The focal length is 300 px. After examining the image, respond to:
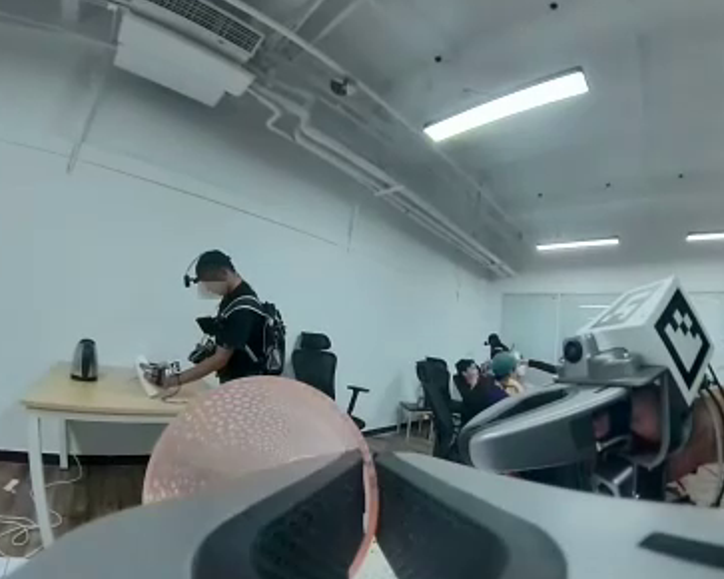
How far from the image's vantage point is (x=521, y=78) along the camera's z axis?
228.2cm

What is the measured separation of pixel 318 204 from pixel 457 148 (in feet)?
6.194

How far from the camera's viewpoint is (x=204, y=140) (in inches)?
88.49

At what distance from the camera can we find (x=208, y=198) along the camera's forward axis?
7.450ft

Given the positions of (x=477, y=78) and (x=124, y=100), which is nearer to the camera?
(x=124, y=100)

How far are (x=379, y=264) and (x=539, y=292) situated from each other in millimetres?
3297

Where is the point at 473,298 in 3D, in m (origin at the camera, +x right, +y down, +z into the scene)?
(1.941, 0.145, 5.076)

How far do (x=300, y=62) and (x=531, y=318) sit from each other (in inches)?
199.88

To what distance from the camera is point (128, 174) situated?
6.038 ft

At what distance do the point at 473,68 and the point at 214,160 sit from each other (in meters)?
2.398

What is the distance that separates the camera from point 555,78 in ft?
4.709

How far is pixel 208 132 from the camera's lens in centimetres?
227.0

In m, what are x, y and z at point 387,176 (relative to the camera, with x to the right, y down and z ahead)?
(0.251, -1.095, 2.841)

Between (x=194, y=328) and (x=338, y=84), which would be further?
(x=194, y=328)

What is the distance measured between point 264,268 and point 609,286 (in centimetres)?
511.9

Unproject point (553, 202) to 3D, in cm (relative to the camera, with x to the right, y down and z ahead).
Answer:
(296.8, -137.8, 419.2)

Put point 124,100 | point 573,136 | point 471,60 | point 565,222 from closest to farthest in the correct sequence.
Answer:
point 124,100 < point 471,60 < point 573,136 < point 565,222

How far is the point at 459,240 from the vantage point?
13.393ft

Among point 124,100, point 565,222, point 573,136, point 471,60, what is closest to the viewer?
point 124,100

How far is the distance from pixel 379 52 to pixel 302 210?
1612mm

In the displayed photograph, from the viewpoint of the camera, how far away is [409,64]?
7.809 ft

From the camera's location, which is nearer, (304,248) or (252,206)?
(252,206)

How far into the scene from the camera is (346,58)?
237.6 centimetres
